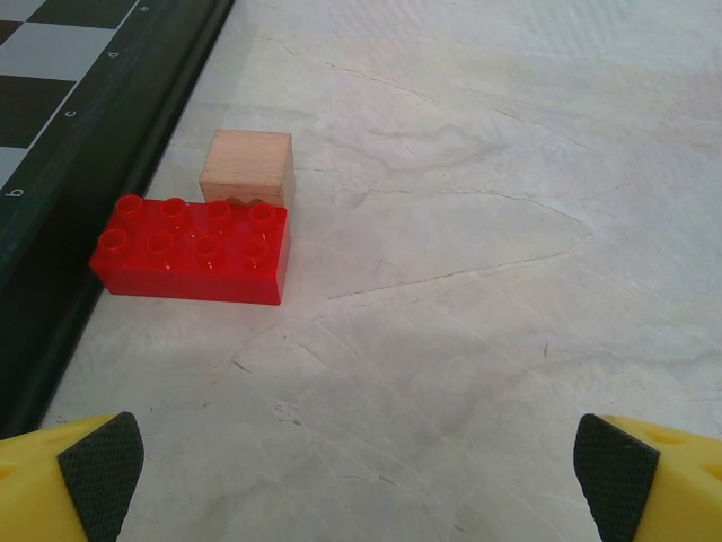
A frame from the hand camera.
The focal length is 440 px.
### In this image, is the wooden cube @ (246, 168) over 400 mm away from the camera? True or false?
false

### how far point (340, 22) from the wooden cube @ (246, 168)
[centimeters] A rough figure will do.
approximately 18 cm

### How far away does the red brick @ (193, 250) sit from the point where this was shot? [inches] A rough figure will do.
approximately 6 in

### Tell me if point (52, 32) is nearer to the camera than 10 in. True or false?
true

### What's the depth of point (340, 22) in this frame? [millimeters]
approximately 286 mm

